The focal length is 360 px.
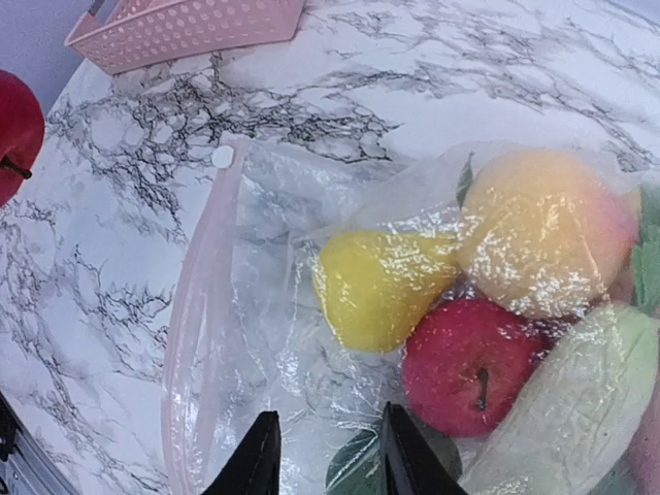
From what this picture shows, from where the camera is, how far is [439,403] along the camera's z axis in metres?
0.15

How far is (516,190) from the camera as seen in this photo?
0.12 metres

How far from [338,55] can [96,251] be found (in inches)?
11.68

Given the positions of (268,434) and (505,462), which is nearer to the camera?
(268,434)

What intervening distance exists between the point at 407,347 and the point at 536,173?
0.10m

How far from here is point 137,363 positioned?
0.26 m

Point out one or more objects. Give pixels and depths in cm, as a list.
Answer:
- red apple [469, 361]: 14.7 cm
- orange fruit [547, 232]: 11.2 cm
- pale corn cob [572, 413]: 9.4 cm
- yellow pear [376, 284]: 15.9 cm

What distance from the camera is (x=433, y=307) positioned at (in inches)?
6.58

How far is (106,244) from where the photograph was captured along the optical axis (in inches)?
11.68

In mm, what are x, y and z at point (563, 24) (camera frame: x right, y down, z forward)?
(246, -225, 256)

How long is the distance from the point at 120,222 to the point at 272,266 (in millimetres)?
168

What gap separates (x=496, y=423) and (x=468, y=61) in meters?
0.28

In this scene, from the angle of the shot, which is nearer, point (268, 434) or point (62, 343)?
point (268, 434)

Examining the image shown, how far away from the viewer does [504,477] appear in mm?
107

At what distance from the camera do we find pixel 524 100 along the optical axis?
24.3 cm

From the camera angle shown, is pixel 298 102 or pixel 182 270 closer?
pixel 182 270

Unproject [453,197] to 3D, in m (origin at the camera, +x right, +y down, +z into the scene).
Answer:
(0.059, -0.021, 0.151)

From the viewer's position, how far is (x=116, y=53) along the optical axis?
33.1 cm
